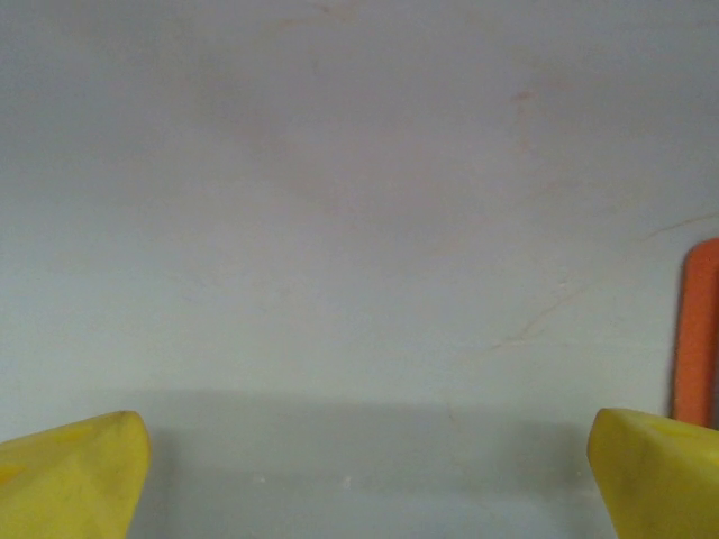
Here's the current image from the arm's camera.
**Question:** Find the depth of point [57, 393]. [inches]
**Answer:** Approx. 4.4 in

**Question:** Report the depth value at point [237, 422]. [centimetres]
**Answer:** Approx. 11.0 cm

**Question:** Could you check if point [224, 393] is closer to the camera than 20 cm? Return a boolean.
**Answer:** True

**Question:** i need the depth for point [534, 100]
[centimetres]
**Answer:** Approx. 10.4 cm

